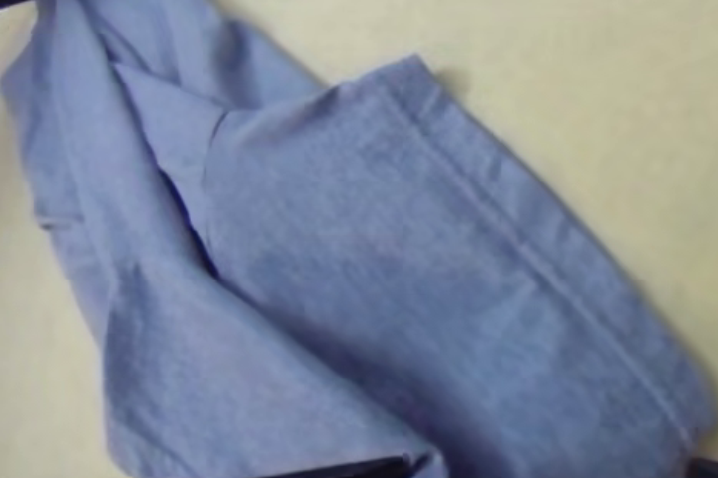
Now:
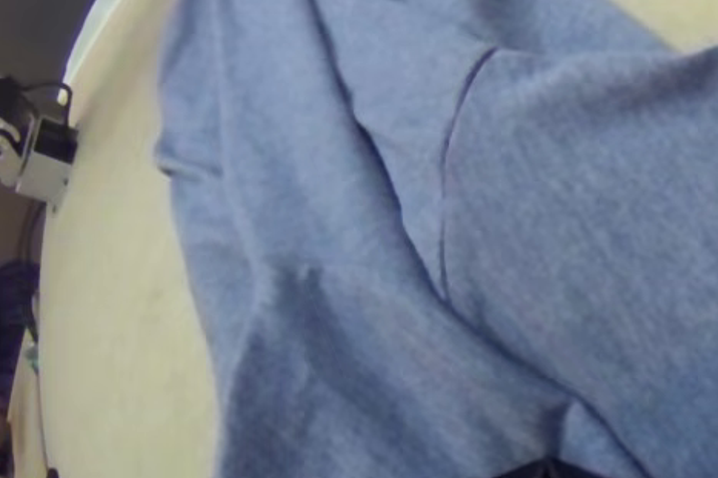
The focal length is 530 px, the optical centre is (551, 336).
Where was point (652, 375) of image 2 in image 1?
[314, 267]
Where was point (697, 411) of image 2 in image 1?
[336, 279]
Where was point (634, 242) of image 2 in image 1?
[299, 202]
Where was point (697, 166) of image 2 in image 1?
[326, 156]
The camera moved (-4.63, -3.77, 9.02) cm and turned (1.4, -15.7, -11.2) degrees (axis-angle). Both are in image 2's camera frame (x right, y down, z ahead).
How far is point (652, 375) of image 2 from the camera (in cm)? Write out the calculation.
In image 1: (314, 267)
Lens distortion: too large to triangulate
Estimated depth ≈ 9.5 cm
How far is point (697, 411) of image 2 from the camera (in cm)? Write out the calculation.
In image 1: (336, 279)
Lens distortion: too large to triangulate
Estimated depth ≈ 9.1 cm
